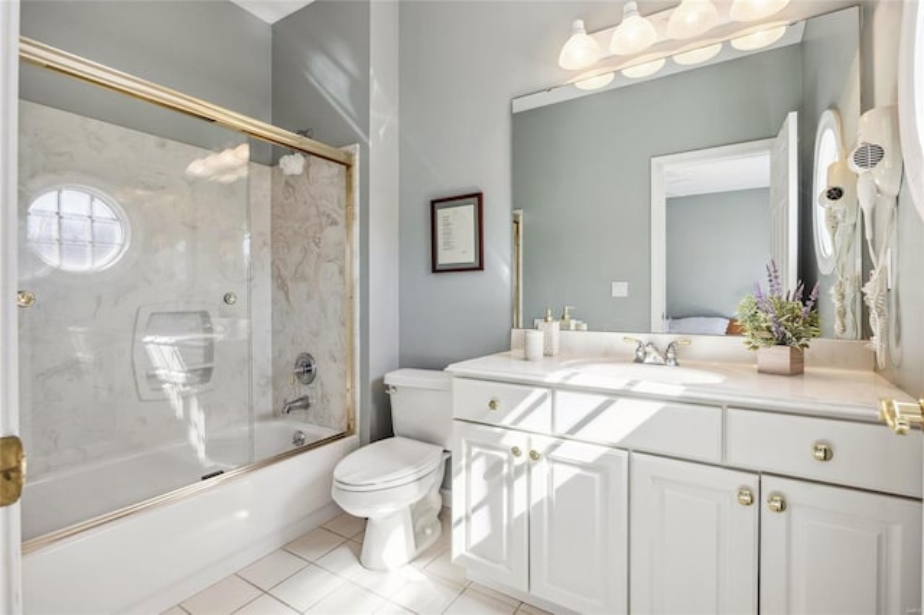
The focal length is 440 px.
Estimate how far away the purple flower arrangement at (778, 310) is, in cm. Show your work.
Opposite edges: (770, 259), (770, 347)
Real size ≈ 28.6 cm
Size in pixels = 347 - 259 = 88 px
Distance from the camera = focal length * real size / size in pixels = 440 * 28.6 / 88 = 143.0 cm
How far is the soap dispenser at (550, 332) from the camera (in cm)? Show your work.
Opposite edges: (550, 308), (550, 356)
Real size ≈ 21.0 cm
Size in pixels = 356 - 308 = 48 px
Distance from the camera = focal length * real size / size in pixels = 440 * 21.0 / 48 = 192.5 cm
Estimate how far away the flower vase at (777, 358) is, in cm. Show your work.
Opposite edges: (755, 360), (804, 360)
Real size ≈ 15.4 cm
Size in pixels = 804 - 755 = 49 px
Distance from the camera = focal length * real size / size in pixels = 440 * 15.4 / 49 = 138.3 cm
